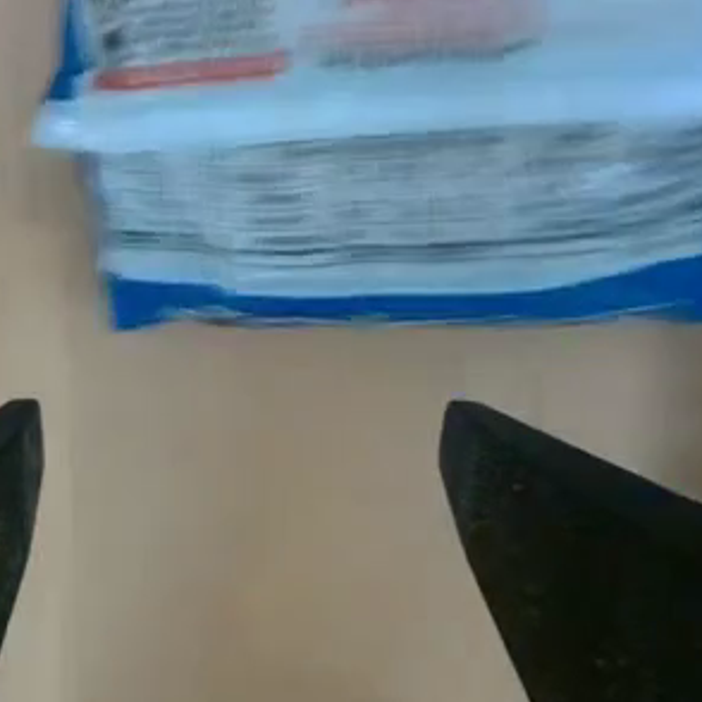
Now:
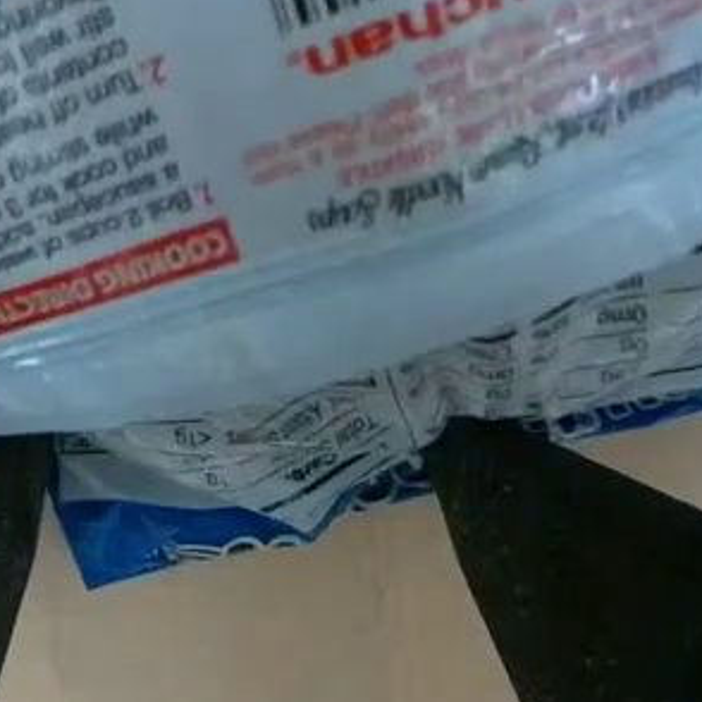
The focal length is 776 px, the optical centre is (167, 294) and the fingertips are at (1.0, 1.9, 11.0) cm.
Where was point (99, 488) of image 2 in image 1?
[132, 272]
